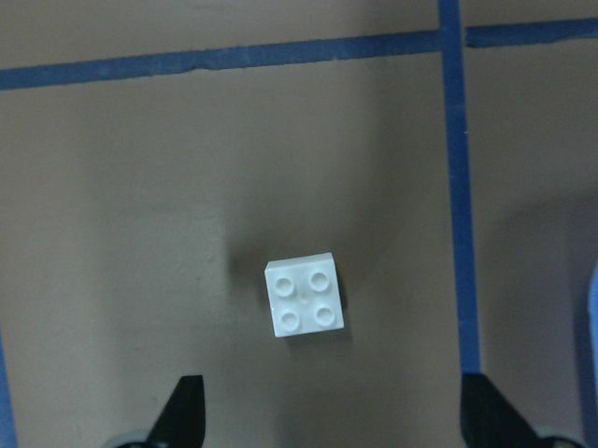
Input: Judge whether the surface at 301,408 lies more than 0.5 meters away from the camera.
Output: no
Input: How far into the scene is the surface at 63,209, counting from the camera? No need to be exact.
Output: approx. 0.20 meters
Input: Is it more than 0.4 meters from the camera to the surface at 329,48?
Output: no
